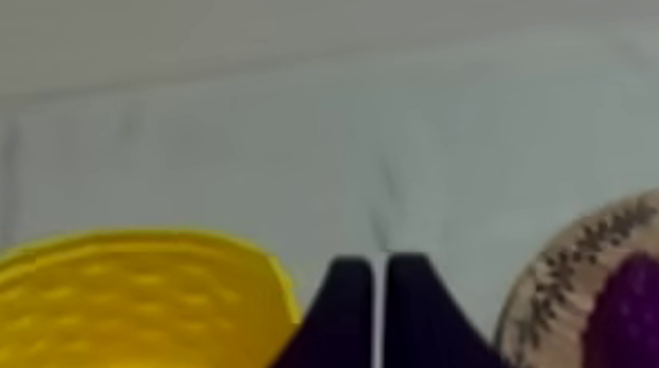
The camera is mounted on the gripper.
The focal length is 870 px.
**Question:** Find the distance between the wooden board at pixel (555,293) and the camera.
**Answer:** 54.8 cm

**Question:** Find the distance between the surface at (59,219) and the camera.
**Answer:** 59.7 cm

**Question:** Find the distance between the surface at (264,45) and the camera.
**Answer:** 70.2 cm

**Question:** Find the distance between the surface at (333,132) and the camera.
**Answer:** 66.3 cm

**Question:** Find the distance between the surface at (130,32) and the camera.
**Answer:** 66.7 cm

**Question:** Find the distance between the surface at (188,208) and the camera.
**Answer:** 60.7 cm

